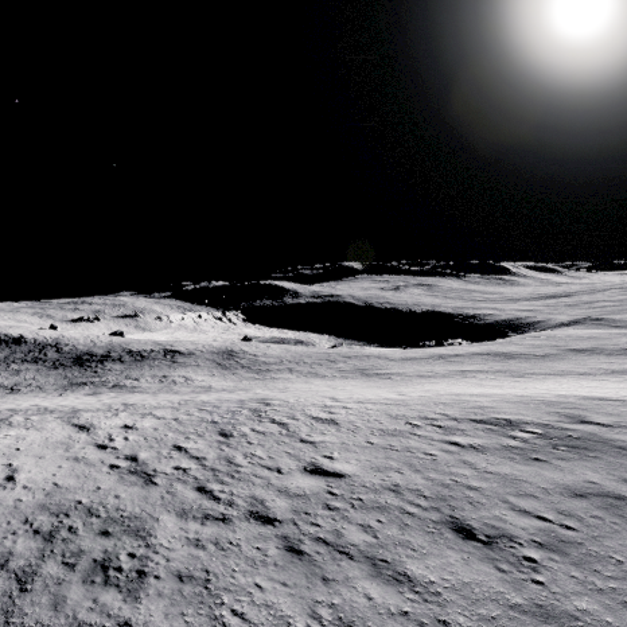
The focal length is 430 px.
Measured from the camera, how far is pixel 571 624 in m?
7.47

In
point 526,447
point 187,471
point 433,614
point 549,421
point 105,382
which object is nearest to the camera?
point 433,614

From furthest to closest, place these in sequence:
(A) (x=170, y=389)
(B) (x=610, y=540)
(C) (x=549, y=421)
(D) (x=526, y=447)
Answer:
(A) (x=170, y=389)
(C) (x=549, y=421)
(D) (x=526, y=447)
(B) (x=610, y=540)

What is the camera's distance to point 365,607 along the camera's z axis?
7898 millimetres

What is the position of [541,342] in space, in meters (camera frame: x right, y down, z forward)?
(34.21, 4.72, 65.77)

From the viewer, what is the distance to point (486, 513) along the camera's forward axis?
1103 cm

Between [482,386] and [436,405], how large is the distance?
455 inches

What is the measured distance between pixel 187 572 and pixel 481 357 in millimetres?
52803

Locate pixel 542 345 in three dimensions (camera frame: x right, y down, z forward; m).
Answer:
(32.91, 4.90, 62.88)

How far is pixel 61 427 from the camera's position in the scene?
18.8 m

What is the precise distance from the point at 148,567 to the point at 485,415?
15999 mm

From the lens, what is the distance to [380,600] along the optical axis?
8.06 m

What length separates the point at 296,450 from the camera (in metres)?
15.5

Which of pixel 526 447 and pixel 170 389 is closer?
pixel 526 447

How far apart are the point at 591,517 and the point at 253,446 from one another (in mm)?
10523

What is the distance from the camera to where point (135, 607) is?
7.88m

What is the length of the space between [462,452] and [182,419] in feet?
40.9

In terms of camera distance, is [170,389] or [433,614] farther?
[170,389]

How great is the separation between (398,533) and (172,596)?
5171 mm

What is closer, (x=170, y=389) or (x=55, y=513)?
(x=55, y=513)

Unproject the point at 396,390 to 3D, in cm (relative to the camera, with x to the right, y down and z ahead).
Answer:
(593, 577, 3122)

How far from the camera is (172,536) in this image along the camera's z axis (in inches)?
396

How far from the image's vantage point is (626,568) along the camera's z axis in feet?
29.2
